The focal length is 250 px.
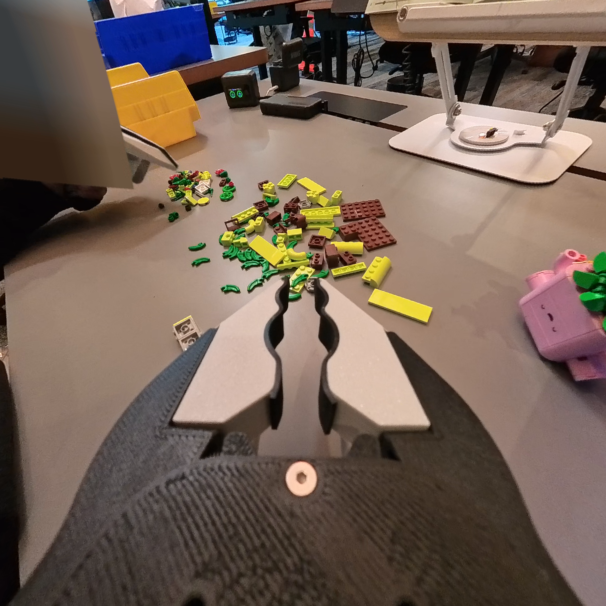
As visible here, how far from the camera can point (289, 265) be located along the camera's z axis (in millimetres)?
249

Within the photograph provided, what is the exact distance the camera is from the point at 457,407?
0.222ft

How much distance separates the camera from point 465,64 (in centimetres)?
149.7

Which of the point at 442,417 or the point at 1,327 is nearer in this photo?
the point at 442,417

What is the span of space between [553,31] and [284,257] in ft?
0.99

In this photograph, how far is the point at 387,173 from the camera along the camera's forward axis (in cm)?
35.2

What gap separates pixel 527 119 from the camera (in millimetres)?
408

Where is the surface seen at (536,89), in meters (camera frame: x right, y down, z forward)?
(2.122, -1.944, 2.311)

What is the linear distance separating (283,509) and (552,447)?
17.8 cm

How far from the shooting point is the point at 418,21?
278mm

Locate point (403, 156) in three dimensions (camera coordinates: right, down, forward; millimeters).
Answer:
(149, -218, 378)

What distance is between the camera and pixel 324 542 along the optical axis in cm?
4.2

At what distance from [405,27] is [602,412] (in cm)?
41.0

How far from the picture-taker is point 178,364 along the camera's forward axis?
0.08 m

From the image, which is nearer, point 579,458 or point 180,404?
point 180,404

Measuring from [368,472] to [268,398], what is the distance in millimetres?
30

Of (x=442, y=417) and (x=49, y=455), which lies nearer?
(x=442, y=417)
